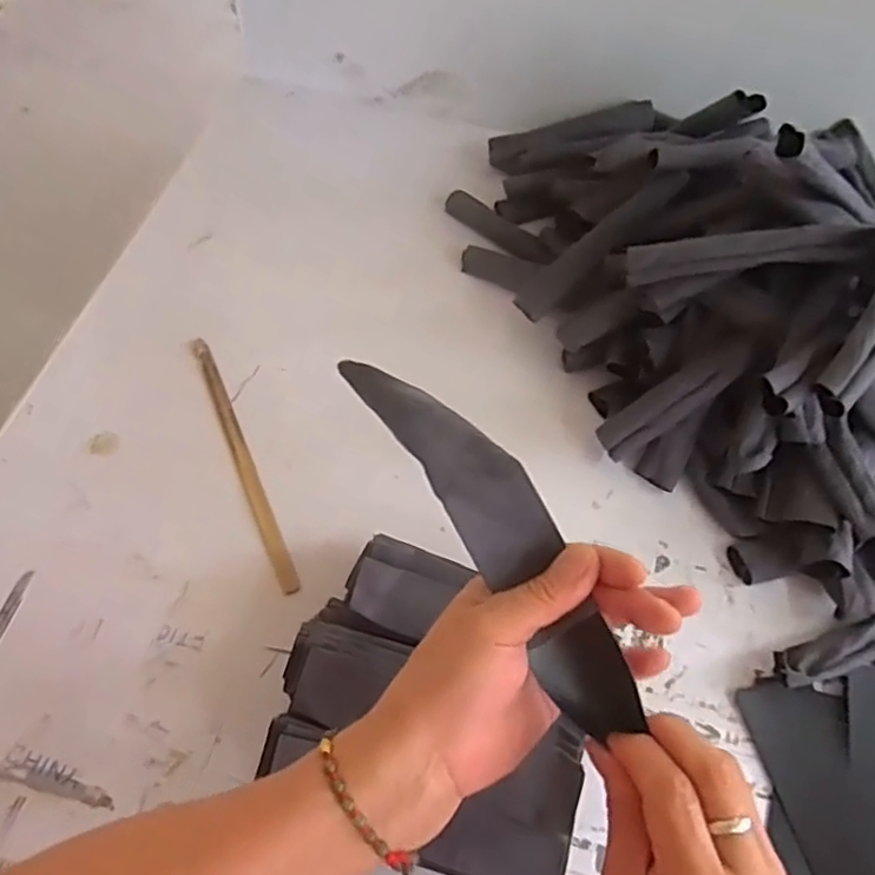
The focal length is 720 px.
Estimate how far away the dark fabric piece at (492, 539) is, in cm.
35.3
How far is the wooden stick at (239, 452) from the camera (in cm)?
62.8
